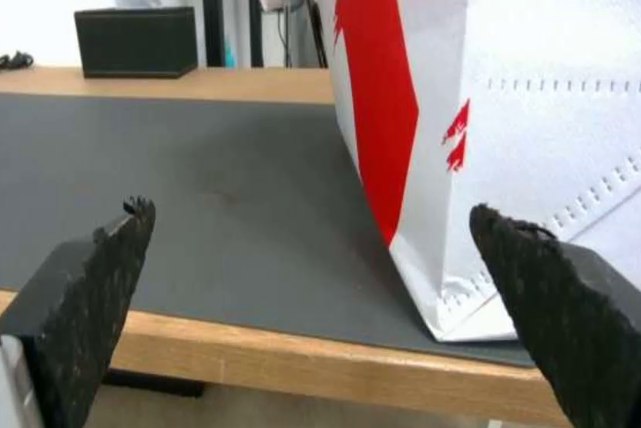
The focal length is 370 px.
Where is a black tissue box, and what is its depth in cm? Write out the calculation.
Pixel: (122, 42)
Opposite edges: (78, 44), (195, 42)
Size in pixels = √((195 − 78)² + (44 − 42)²) = 117 px
Actual size ≈ 22.6 cm
Depth = focal length × actual size ÷ size in pixels = 370 × 22.6 ÷ 117 = 71.5 cm
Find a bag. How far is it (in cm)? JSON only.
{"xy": [487, 58], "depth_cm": 16.1}
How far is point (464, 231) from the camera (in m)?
0.183
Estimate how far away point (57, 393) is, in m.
0.075
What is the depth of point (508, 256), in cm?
10.5
